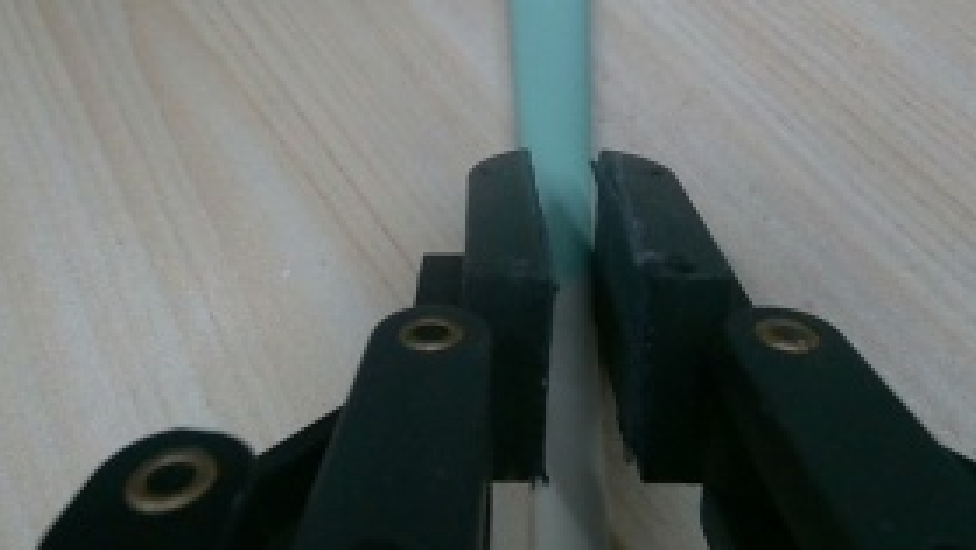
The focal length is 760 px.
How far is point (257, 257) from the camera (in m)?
0.120
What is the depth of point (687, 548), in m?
0.093
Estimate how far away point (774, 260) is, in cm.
11.2
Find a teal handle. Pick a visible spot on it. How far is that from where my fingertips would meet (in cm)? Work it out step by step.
Where the fingertips would meet: at (558, 226), depth ≈ 11.2 cm
Teal handle: at (547, 54), depth ≈ 12.1 cm
Forward = object depth - fingertip depth = 12.1 - 11.2 = 0.9 cm
Right of the fingertips ≈ -0.1 cm
Down from the fingertips ≈ -2.7 cm
Total distance = sqrt(forward^2 + right^2 + down^2) = sqrt(0.9^2 + (-0.1)^2 + (-2.7)^2) = 2.8 cm
